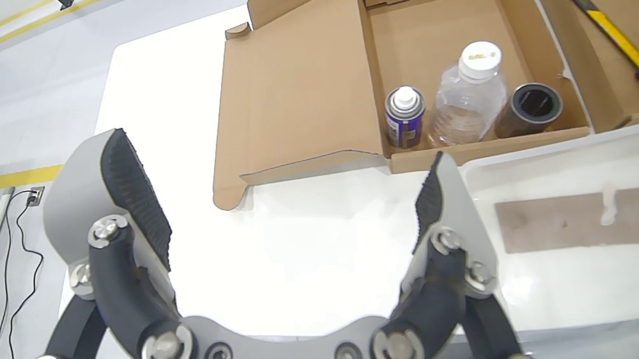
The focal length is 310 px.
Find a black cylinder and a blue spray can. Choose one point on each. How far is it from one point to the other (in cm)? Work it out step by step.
Black cylinder: pixel (535, 109), depth ≈ 33.6 cm
Blue spray can: pixel (405, 120), depth ≈ 35.0 cm
Gap across the image ≈ 14.7 cm
Depth gap = 35.0 − 33.6 = 1.4 cm
Total distance = √(gap across the image² + depth gap²) = √(14.7² + 1.4²) = 14.8 cm
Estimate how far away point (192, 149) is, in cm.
53.8
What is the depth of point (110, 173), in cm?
9.2
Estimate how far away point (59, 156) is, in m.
1.797
